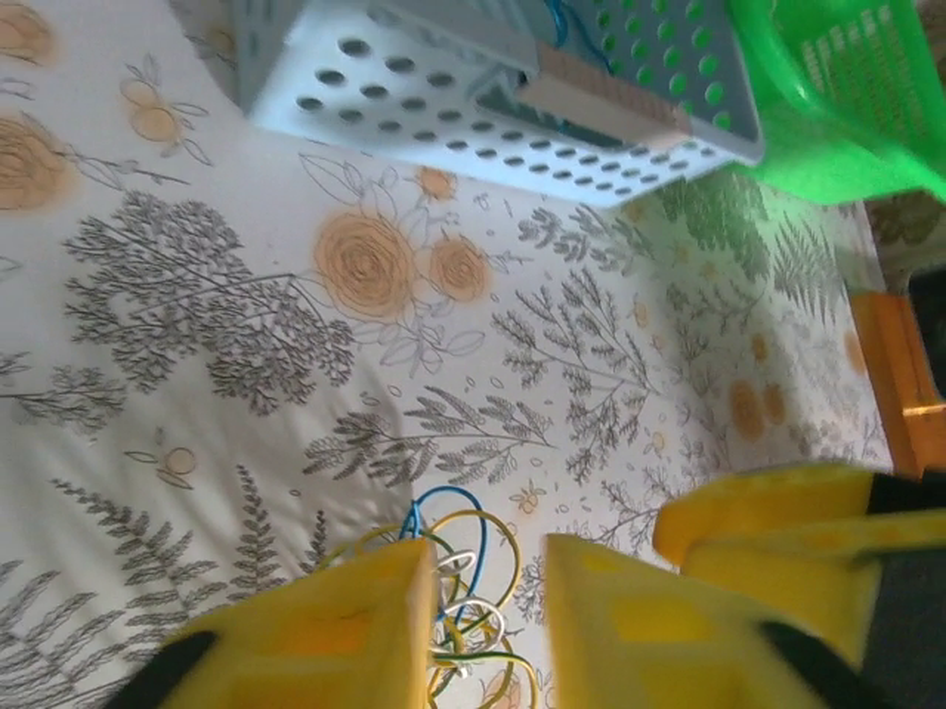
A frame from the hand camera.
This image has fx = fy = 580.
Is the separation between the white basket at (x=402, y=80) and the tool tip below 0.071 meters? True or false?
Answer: false
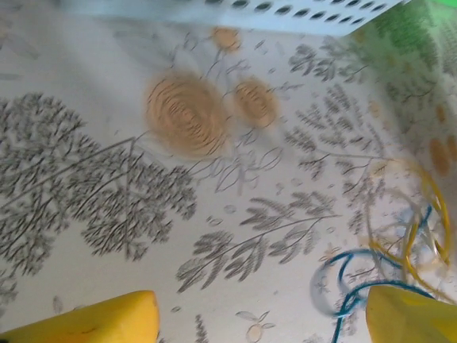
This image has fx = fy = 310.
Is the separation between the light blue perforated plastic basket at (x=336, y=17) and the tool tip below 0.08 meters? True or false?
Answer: false
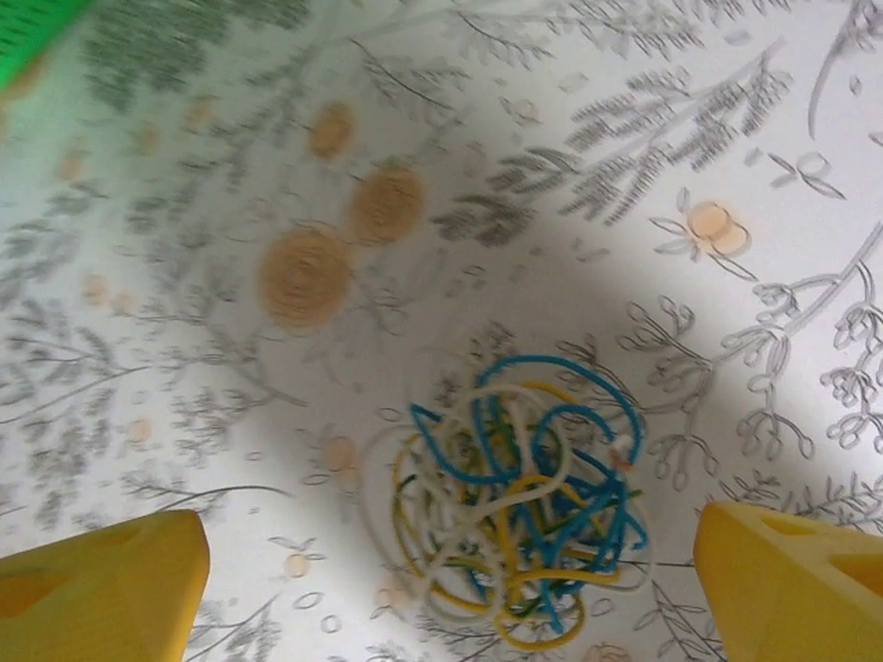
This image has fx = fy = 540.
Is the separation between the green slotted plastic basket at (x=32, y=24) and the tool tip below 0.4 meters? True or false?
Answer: true
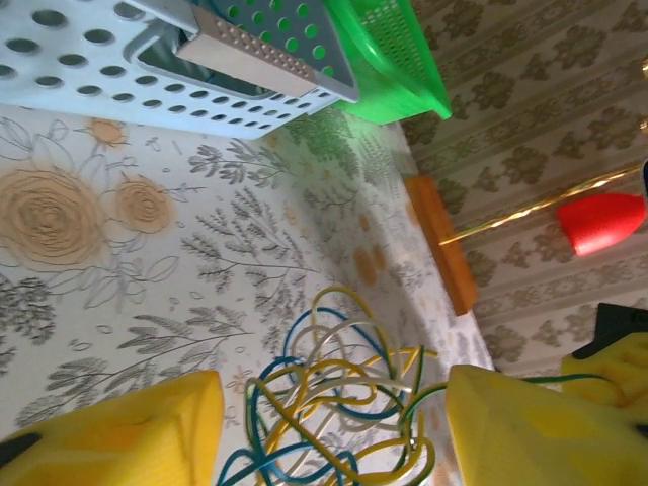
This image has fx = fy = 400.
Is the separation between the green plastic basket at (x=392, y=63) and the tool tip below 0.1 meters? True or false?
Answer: false
